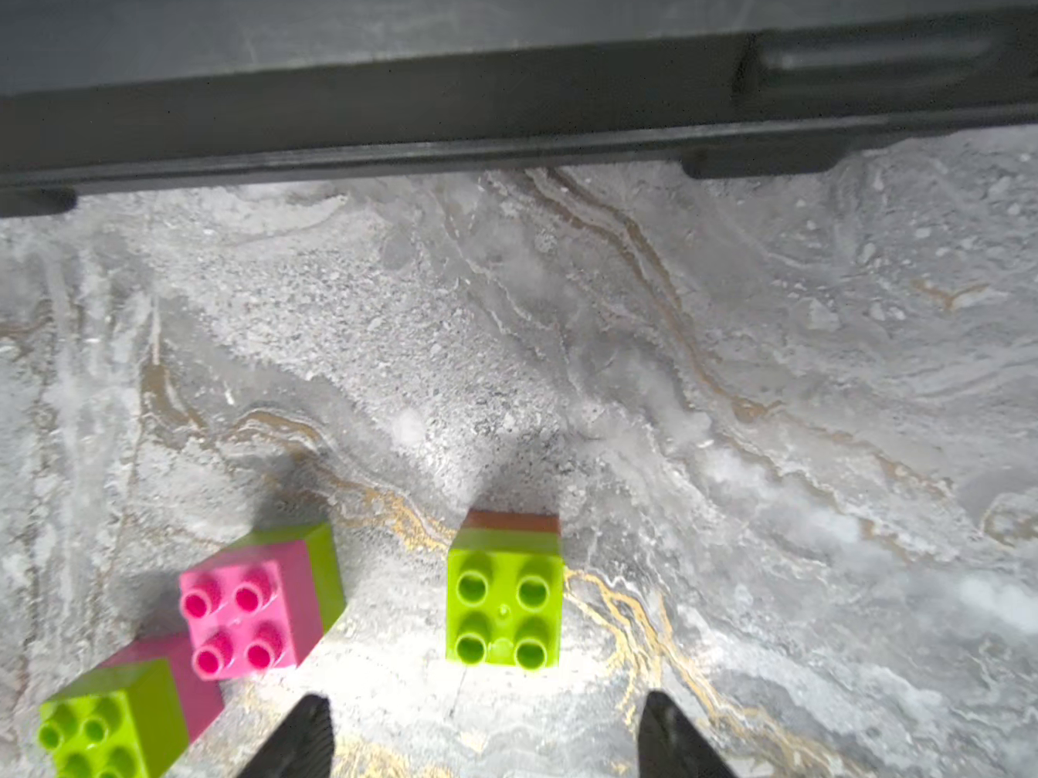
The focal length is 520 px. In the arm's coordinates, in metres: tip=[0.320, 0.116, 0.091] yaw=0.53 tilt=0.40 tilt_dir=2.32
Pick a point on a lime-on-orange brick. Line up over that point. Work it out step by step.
Lime-on-orange brick: pixel (505, 607)
Spot straight below the gripper: (505, 615)
Offset right in the picture ≈ -0.001 m
Offset up in the picture ≈ 0.003 m
Picture right, in the arm's axes = (cos(yaw), sin(yaw)) = (cos(0.53), sin(0.53)) = (0.863, 0.506)
Picture up, in the arm's axes = (-sin(yaw), cos(yaw)) = (-0.506, 0.863)
Move = offset right × picture right + offset up × picture up = -0.001 × (0.863, 0.506) + 0.003 × (-0.506, 0.863) = (-0.002, 0.002) m
Goal = tip + move = (0.320, 0.116) + (-0.002, 0.002) = (0.318, 0.118) m
Length of the move = √((-0.002)² + 0.002²) = 0.003 m
Lined up before the move (within 0.02 m)? 0.003 < 0.02, so yes
